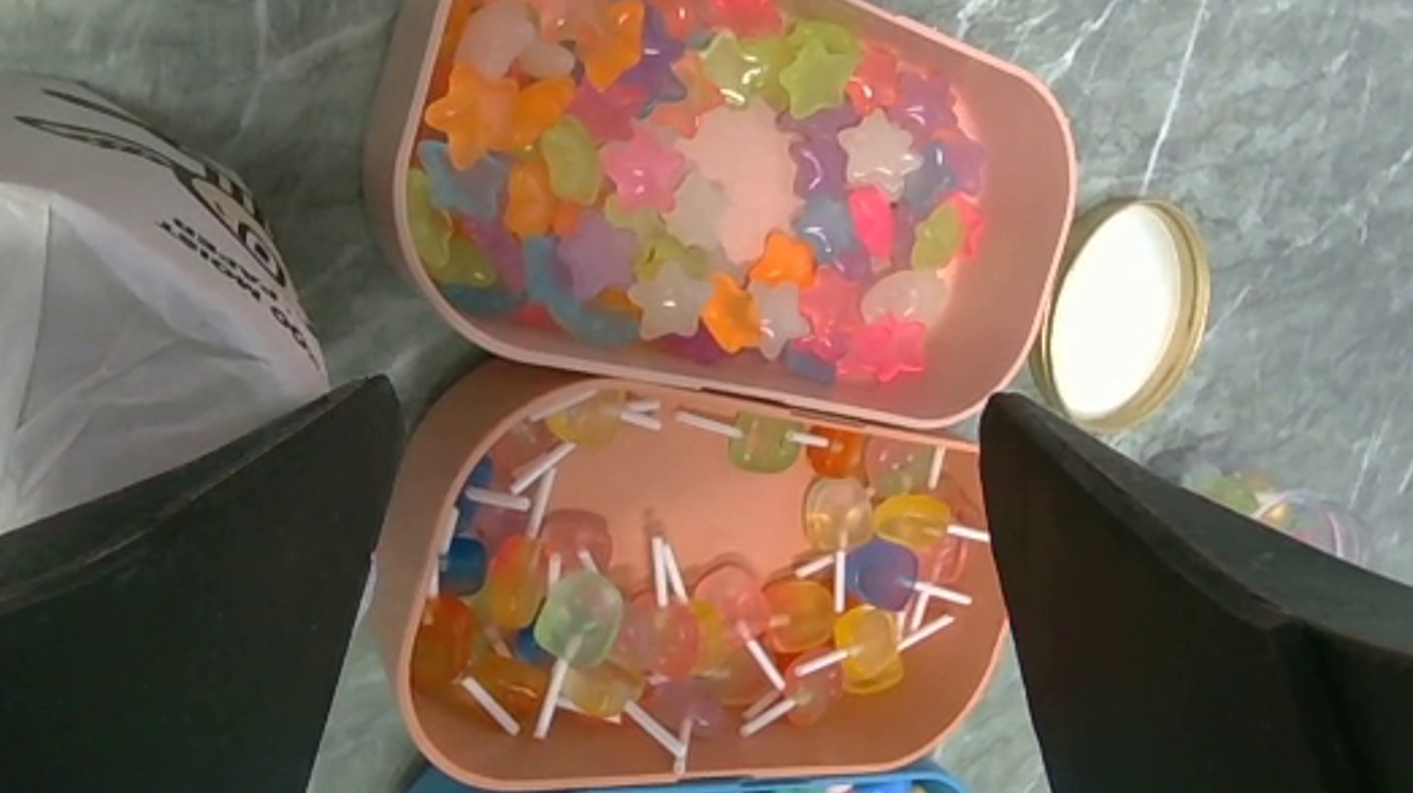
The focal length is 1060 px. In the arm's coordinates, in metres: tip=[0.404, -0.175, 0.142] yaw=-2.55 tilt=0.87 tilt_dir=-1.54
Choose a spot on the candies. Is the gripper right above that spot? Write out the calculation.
Candies: pixel (702, 185)
Going straight down, the gripper lands at: (457, 295)
Gap right in the picture ≈ 0.066 m
Gap up in the picture ≈ 0.022 m
Picture right, in the arm's axes = (cos(yaw), sin(yaw)) = (cos(-2.55), sin(-2.55)) = (-0.830, -0.558)
Picture up, in the arm's axes = (-sin(yaw), cos(yaw)) = (0.558, -0.830)
Move = gap right · picture right + gap up · picture up = 0.066 · (-0.830, -0.558) + 0.022 · (0.558, -0.830) = (-0.043, -0.055) m
New position = tip + move = (0.404, -0.175) + (-0.043, -0.055) = (0.361, -0.230) m
Length of the move = √((-0.043)² + (-0.055)²) = 0.070 m
Lined up (within 0.02 m)? 0.070 ≥ 0.02, so no
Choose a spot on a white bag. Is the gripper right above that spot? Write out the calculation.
White bag: pixel (55, 280)
Going straight down, the gripper lands at: (457, 295)
Gap right in the picture ≈ -0.074 m
Gap up in the picture ≈ 0.023 m
Picture right, in the arm's axes = (cos(yaw), sin(yaw)) = (cos(-2.55), sin(-2.55)) = (-0.830, -0.558)
Picture up, in the arm's axes = (-sin(yaw), cos(yaw)) = (0.558, -0.830)
Move = gap right · picture right + gap up · picture up = -0.074 · (-0.830, -0.558) + 0.023 · (0.558, -0.830) = (0.074, 0.022) m
New position = tip + move = (0.404, -0.175) + (0.074, 0.022) = (0.478, -0.153) m
Length of the move = √(0.074² + 0.022²) = 0.077 m
Lined up (within 0.02 m)? 0.077 ≥ 0.02, so no
